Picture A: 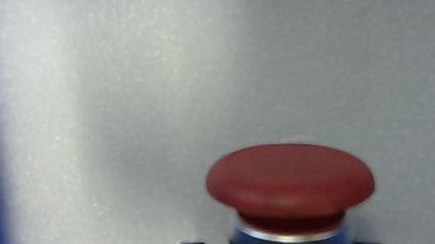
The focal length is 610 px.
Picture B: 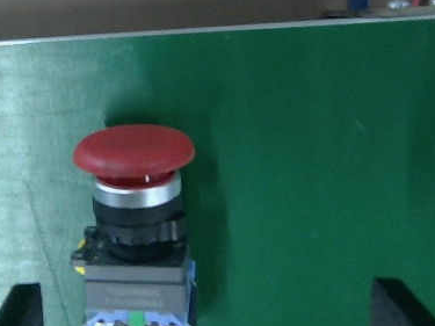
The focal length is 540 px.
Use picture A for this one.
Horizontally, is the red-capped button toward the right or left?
right
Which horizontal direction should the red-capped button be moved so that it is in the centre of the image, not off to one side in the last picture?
right
